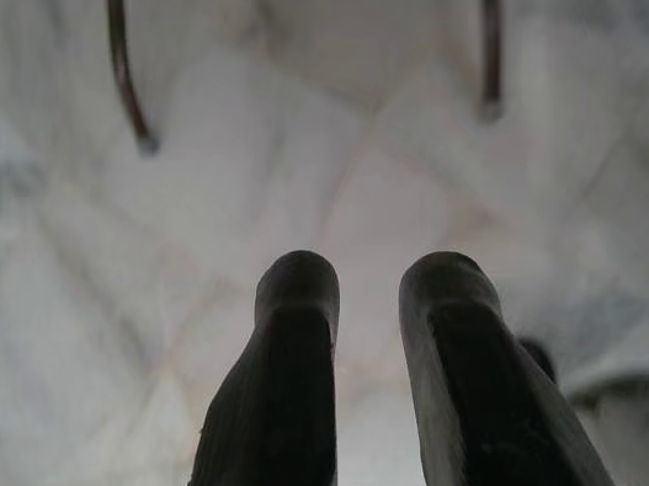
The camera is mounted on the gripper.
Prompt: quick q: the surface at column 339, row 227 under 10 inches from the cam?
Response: no

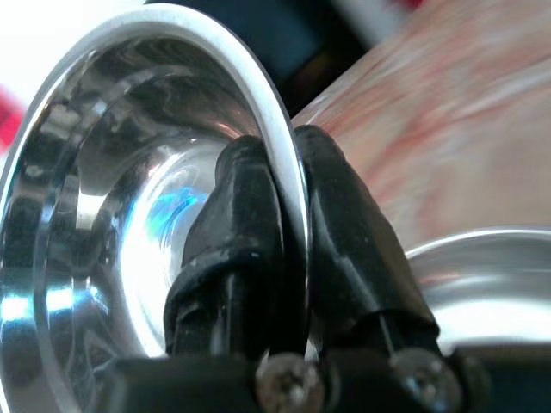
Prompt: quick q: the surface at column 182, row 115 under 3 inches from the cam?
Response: no

